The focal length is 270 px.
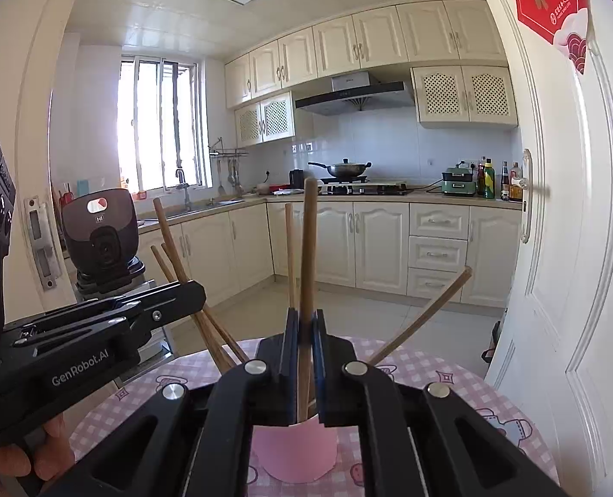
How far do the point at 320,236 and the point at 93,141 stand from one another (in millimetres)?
1943

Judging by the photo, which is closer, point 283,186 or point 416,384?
point 416,384

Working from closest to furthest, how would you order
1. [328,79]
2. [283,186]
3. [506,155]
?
1. [506,155]
2. [328,79]
3. [283,186]

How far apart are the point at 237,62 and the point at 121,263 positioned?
2.43m

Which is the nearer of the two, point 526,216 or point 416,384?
point 416,384

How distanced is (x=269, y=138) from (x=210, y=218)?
1077mm

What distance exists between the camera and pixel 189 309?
0.14m

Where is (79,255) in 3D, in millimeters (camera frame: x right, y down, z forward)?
(-703, 19, 598)

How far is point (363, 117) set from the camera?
2086 millimetres

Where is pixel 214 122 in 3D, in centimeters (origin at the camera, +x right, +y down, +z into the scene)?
(-90.6, -125.0, 231.6)

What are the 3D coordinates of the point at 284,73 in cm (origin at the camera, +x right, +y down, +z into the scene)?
(-18.8, -152.6, 194.1)

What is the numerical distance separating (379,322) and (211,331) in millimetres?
1589

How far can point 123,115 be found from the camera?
1.60 metres

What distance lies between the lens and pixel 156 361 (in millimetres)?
853

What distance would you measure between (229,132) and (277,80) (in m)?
0.78

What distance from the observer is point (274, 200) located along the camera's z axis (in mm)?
2194

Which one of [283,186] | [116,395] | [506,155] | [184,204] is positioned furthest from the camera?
[283,186]

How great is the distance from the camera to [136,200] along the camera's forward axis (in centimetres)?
180.1

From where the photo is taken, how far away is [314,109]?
2.01 meters

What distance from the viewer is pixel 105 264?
2.213 ft

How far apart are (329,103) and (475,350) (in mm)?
1961

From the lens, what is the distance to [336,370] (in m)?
0.08
